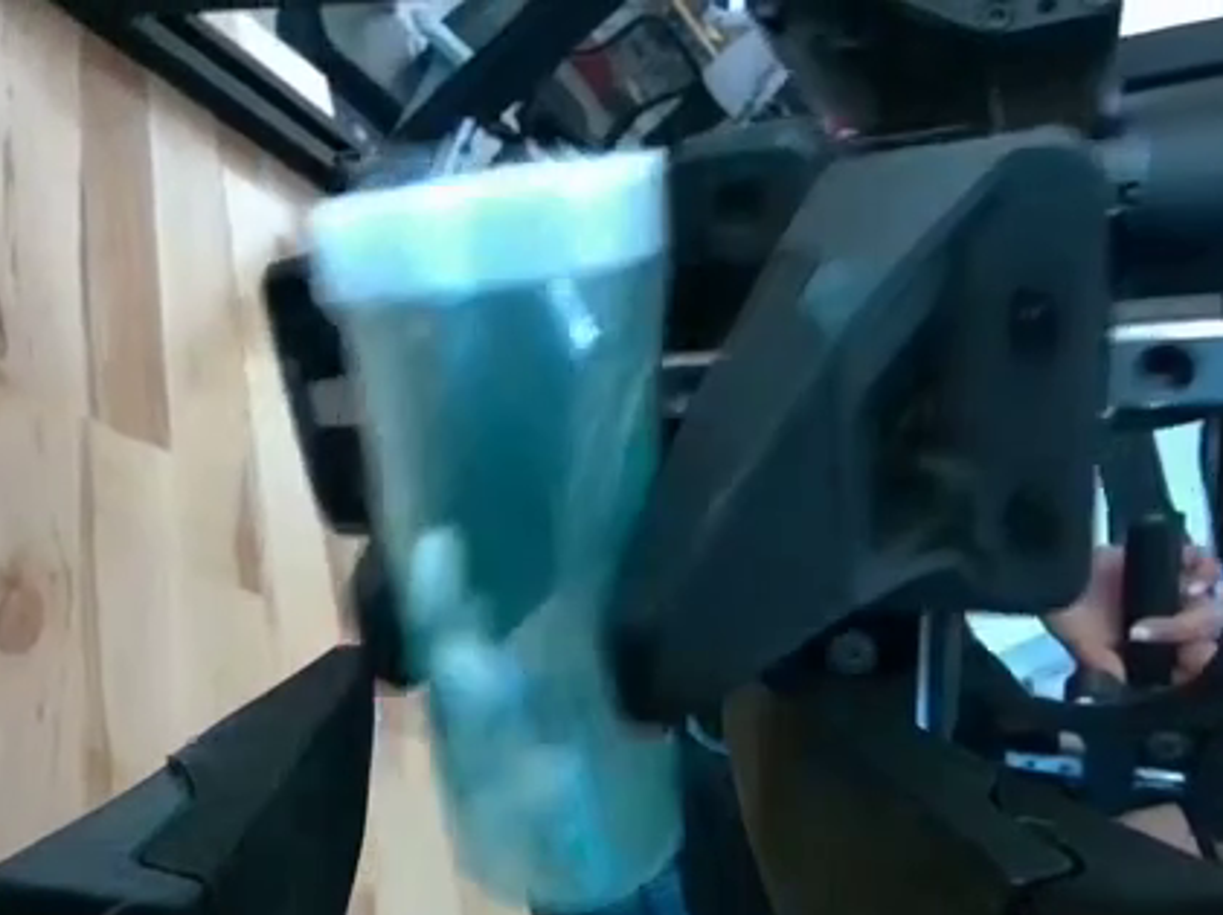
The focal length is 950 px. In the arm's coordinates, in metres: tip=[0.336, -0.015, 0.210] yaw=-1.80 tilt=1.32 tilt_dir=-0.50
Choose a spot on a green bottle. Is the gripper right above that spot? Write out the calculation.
Green bottle: pixel (506, 553)
Spot straight below the gripper: (569, 694)
Gap right in the image ≈ -0.025 m
Gap up in the image ≈ -0.006 m (as if seen from straight overhead; perspective puts the point's pixel above the landing spot)
Image right, in the arm's axes = (cos(yaw), sin(yaw)) = (cos(-1.80), sin(-1.80)) = (-0.227, -0.974)
Image up, in the arm's axes = (-sin(yaw), cos(yaw)) = (0.974, -0.227)
Move = gap right × image right + gap up × image up = -0.025 × (-0.227, -0.974) + (-0.006) × (0.974, -0.227) = (0.000, 0.026) m
Target = tip + move = (0.336, -0.015) + (0.000, 0.026) = (0.336, 0.011) m
Distance to move = √(0.000² + 0.026²) = 0.026 m
Lined up (within 0.02 m)? 0.026 ≥ 0.02, so no
